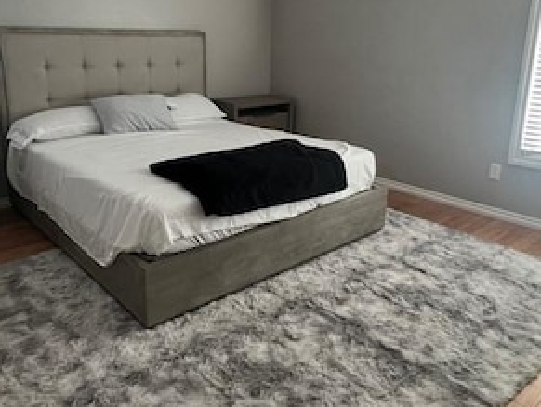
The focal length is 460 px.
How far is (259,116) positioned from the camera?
4478mm

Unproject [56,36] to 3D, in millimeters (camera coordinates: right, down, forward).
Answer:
(-1574, -1239, 3207)

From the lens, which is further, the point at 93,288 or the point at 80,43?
the point at 80,43

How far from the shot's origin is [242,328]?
7.02ft

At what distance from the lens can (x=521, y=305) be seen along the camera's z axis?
244 cm

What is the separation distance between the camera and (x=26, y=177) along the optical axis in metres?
2.92

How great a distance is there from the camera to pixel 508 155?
3429 mm

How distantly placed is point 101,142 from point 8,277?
3.24 ft

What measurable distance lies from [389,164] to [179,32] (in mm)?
2197

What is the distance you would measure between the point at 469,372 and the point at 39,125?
9.22ft

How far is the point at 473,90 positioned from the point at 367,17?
3.65ft

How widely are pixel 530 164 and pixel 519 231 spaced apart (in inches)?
18.6

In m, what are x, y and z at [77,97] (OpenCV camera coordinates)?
(-1.51, -0.84, 3.44)

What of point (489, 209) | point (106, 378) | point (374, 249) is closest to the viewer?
point (106, 378)

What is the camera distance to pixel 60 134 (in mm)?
3067

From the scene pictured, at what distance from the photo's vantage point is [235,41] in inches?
177

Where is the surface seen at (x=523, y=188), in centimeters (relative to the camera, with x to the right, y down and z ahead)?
(179, -13, 342)

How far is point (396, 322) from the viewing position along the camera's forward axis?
2248mm

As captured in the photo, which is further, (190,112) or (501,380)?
(190,112)

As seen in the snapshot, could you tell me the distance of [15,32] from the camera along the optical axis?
9.92 ft

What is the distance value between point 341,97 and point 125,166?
250 cm

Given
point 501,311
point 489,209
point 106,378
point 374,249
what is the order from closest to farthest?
point 106,378
point 501,311
point 374,249
point 489,209

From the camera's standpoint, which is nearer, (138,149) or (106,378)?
(106,378)
